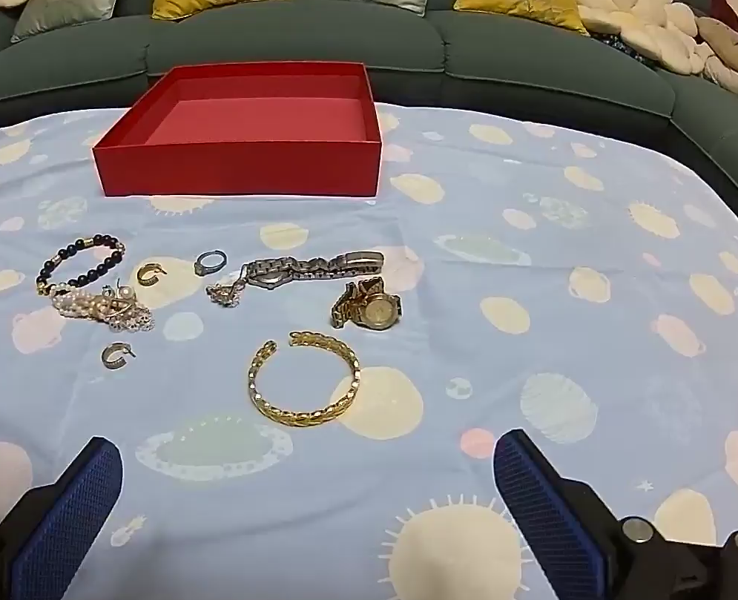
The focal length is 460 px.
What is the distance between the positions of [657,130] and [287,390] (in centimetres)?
127.6

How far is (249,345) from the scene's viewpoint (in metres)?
0.250

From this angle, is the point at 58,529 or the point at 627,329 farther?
the point at 627,329

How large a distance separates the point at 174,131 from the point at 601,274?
1.459 feet

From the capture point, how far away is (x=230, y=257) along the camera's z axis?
0.303 metres

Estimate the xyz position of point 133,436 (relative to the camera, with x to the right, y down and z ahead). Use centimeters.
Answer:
(-11.6, 6.9, 20.0)

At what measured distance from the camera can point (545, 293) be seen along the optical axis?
11.99 inches

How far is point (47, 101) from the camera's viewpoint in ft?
2.909

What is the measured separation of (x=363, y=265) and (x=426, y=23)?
990 mm

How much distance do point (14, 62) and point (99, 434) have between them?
1289mm

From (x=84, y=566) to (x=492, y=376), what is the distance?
23.1cm

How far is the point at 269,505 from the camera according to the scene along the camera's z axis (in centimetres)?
18.6

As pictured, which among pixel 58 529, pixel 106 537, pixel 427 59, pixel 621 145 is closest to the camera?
pixel 58 529

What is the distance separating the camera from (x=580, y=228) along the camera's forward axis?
37.0cm

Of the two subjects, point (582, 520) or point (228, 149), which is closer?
point (582, 520)

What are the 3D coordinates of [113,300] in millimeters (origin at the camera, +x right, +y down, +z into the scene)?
(-161, 0, 256)

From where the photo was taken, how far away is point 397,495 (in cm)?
19.6

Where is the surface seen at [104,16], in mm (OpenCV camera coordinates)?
(-789, -903, 1048)

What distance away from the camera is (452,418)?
22.9 cm

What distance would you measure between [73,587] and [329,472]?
13.3 cm

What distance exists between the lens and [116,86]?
0.902 m

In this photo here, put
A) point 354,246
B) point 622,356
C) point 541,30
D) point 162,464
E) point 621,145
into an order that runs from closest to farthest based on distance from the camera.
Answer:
point 162,464 → point 622,356 → point 354,246 → point 621,145 → point 541,30

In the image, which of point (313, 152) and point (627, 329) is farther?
point (313, 152)
